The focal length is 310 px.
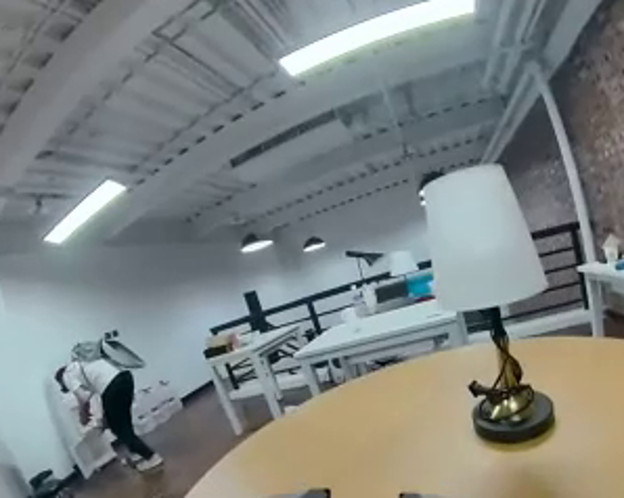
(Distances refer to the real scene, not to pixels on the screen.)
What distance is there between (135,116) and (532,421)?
355.4 cm

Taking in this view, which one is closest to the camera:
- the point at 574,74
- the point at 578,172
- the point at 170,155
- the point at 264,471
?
the point at 264,471

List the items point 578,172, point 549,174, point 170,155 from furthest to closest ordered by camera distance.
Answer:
point 170,155 > point 549,174 > point 578,172

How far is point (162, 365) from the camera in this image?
4756 mm

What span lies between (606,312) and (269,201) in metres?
4.937

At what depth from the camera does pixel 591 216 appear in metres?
2.382

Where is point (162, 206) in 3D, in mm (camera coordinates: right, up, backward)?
(-2387, 752, -5144)

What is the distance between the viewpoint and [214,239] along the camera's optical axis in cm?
642.3

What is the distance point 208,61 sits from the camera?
101.65 inches

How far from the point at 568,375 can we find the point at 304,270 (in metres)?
5.452

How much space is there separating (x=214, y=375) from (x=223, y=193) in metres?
3.546

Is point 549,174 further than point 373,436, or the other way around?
point 549,174

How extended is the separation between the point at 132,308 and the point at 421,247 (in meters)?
4.772

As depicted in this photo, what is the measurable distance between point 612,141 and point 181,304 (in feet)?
20.129

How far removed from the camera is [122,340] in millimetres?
4376

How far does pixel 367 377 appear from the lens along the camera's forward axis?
86.9 cm

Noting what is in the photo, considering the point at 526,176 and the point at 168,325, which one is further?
the point at 168,325

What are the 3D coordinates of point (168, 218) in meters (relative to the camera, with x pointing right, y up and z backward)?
(-2.599, 0.622, -5.852)

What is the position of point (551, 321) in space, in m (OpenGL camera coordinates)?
(2.309, -0.583, -2.491)

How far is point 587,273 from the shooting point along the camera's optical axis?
1330 millimetres

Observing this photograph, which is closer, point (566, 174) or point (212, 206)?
point (566, 174)

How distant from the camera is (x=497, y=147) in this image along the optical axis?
470.5 centimetres

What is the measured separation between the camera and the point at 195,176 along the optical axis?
3.821 m
